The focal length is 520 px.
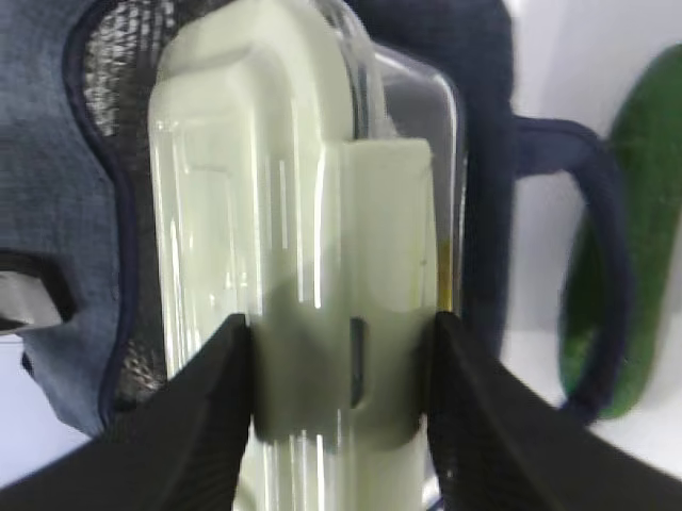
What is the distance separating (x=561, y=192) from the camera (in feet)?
1.00

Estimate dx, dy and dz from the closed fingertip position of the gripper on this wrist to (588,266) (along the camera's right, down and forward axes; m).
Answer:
(0.115, -0.011, 0.123)

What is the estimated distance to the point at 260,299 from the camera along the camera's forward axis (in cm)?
10.0

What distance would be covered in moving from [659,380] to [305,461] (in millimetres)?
221

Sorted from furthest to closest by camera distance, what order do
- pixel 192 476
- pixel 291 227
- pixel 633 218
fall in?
1. pixel 633 218
2. pixel 291 227
3. pixel 192 476

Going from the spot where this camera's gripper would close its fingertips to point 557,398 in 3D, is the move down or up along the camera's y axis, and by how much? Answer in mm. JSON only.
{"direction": "down", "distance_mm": 66}

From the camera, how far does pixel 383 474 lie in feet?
0.31

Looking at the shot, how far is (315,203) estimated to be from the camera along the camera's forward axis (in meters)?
0.09

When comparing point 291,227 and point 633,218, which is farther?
point 633,218

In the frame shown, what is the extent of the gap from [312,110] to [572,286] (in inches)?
8.05

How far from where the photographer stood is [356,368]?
92mm

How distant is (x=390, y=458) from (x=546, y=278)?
0.24 metres

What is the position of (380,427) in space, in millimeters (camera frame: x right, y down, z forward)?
(7, 35, 95)

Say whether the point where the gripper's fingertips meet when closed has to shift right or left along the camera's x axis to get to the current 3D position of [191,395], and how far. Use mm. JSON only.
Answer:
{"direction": "left", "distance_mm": 23}

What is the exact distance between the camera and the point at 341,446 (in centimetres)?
9.4

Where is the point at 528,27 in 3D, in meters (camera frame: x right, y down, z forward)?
(0.112, -0.127, 0.321)

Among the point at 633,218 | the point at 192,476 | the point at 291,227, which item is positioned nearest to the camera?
the point at 192,476

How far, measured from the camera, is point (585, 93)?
29.4 cm

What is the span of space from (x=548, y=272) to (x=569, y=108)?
95 mm

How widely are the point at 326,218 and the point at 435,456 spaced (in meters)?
0.06

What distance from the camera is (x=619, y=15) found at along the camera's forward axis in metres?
0.28

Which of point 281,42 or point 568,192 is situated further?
point 568,192

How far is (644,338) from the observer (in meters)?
0.24

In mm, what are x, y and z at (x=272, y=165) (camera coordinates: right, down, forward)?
(-13, -13, 94)

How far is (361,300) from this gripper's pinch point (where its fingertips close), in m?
0.03

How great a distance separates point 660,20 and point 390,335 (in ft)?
0.85
